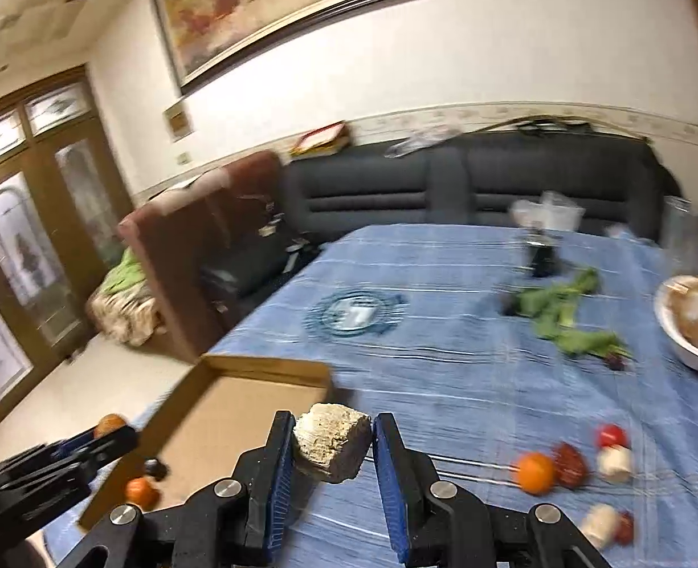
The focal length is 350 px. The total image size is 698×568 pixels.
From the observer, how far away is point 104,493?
0.266m

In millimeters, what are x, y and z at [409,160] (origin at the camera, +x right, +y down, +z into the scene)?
(258, -524, 1402)

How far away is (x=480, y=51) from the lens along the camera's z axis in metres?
1.205

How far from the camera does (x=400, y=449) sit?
0.093 m

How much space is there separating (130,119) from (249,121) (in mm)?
1581

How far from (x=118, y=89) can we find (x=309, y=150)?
94.35 inches

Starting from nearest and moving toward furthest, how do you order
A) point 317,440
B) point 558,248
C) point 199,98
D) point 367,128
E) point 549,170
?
point 317,440, point 558,248, point 549,170, point 367,128, point 199,98

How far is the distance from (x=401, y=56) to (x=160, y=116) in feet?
6.646

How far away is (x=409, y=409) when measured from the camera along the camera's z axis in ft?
1.153

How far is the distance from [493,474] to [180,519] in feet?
0.943

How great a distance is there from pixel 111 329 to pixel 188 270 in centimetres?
127.3

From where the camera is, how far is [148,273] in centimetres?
145.5

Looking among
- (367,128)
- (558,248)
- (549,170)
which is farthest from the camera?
(367,128)

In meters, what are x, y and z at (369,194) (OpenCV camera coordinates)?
(0.094, -0.408, 1.551)

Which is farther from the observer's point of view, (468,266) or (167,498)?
(468,266)

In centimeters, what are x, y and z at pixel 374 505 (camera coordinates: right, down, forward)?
(2.5, 19.2, 26.2)

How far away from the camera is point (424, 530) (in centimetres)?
6.3

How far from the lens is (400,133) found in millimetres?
1593

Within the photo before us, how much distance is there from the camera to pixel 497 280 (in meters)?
0.527

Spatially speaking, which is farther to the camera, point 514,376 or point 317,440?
point 514,376

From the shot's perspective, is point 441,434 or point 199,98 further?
point 199,98

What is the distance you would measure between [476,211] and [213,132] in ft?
6.132

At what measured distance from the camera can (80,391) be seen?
1.915 metres
